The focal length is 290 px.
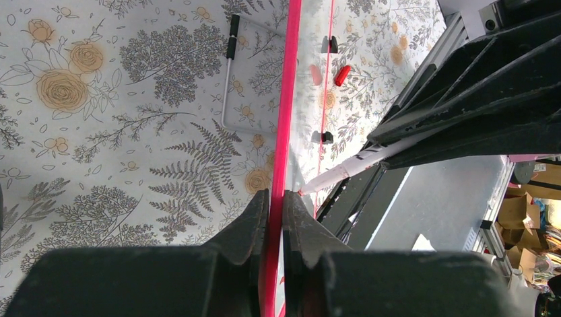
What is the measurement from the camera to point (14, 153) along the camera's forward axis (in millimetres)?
259

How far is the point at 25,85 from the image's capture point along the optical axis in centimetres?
26.3

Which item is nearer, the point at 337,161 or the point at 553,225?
the point at 337,161

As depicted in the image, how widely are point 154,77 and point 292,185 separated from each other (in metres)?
0.234

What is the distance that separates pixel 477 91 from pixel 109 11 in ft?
1.116

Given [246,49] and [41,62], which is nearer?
[41,62]

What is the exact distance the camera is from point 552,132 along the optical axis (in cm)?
11.8

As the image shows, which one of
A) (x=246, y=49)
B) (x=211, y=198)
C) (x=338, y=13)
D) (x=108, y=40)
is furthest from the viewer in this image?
(x=338, y=13)

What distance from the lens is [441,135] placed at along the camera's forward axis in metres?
0.142

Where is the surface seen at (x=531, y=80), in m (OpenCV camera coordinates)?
(0.102, -0.032, 0.115)

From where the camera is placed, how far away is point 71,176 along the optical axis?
0.282 meters

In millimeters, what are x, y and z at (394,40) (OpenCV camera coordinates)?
(231, -239, 585)

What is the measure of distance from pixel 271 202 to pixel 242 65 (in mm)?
305

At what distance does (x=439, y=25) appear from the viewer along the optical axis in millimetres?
692

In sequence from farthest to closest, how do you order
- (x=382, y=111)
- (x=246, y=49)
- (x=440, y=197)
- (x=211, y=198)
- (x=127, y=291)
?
1. (x=440, y=197)
2. (x=382, y=111)
3. (x=246, y=49)
4. (x=211, y=198)
5. (x=127, y=291)

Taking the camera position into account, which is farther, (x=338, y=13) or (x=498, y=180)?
(x=498, y=180)

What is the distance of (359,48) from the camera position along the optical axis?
52.3 centimetres

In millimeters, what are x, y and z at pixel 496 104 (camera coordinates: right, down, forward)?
(93, -23, 123)

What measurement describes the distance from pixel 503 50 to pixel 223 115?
0.294 meters

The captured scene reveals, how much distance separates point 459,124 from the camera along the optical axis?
13.6 centimetres

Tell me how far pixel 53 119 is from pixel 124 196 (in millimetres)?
98

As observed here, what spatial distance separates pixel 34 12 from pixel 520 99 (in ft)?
1.229

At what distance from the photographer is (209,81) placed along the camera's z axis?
1.186 feet
